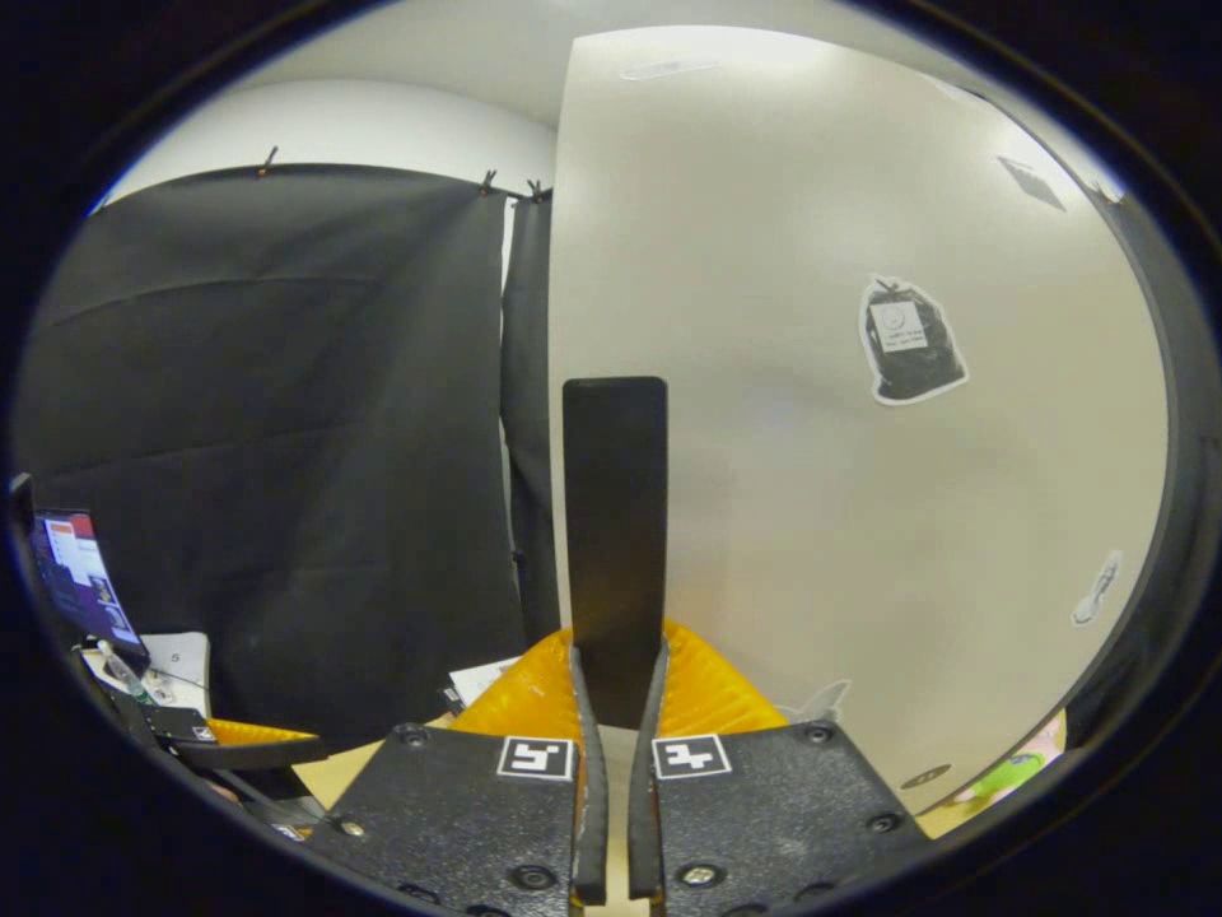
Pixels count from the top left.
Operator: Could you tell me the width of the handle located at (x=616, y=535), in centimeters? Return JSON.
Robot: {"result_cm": 2.8}
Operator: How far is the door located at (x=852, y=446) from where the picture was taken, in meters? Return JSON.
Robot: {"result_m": 0.116}
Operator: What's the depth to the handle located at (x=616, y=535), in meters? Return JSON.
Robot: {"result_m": 0.110}
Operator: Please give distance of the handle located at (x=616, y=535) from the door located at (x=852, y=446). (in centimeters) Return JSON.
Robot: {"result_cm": 8.2}
